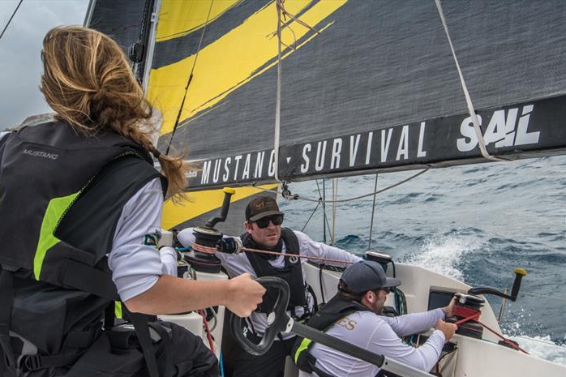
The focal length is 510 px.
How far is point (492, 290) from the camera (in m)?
2.383
